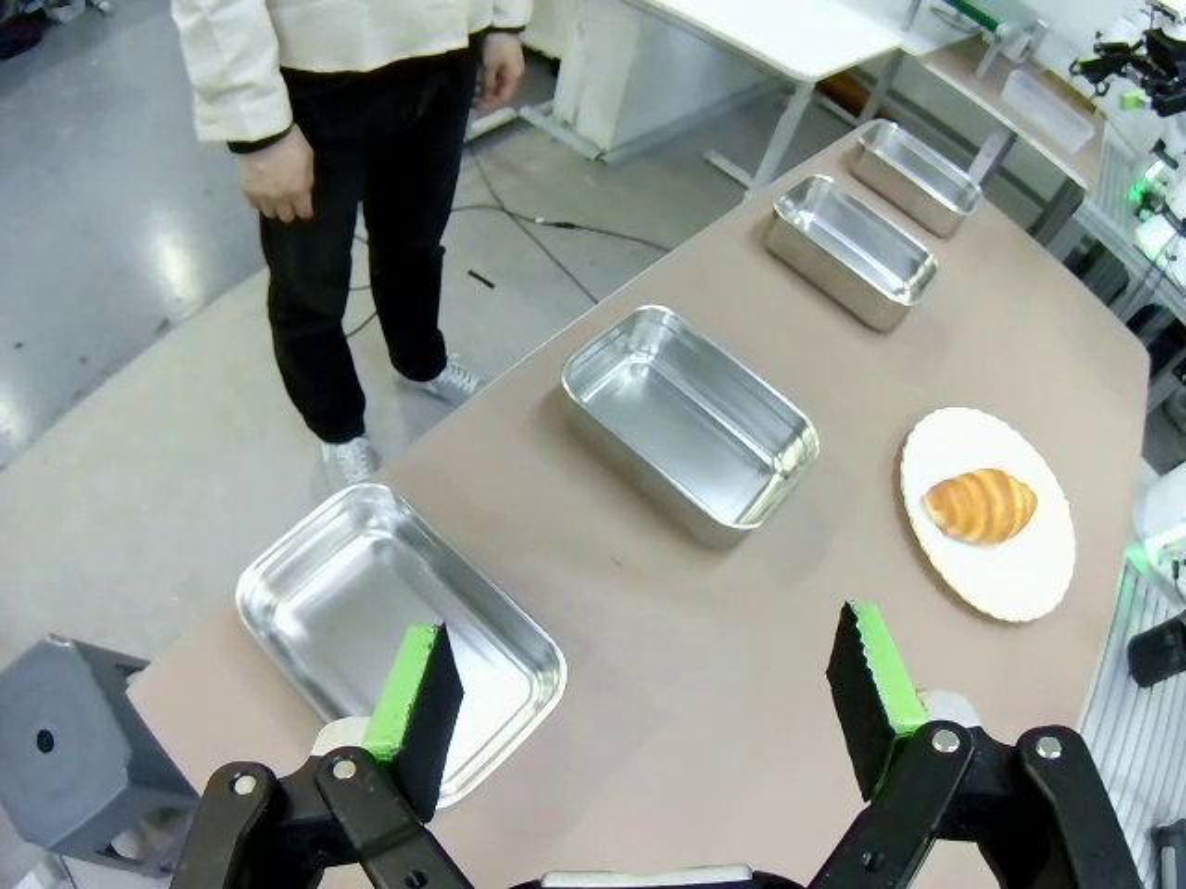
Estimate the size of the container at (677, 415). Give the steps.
True span ≈ 19.0 cm
Opposite edges: (595, 341), (779, 502)
Span in pixels = sqrt((779 - 595)^2 + (502 - 341)^2) = 244 px
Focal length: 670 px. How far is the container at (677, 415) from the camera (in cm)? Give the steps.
Distance from the camera = focal length * true span / span in pixels = 670 * 19.0 / 244 = 52.2 cm
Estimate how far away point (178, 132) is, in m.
1.931
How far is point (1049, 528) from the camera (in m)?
0.563
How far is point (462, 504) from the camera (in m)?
0.479
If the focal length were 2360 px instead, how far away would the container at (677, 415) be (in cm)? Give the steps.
Distance from the camera = focal length * true span / span in pixels = 2360 * 19.0 / 244 = 183.8 cm
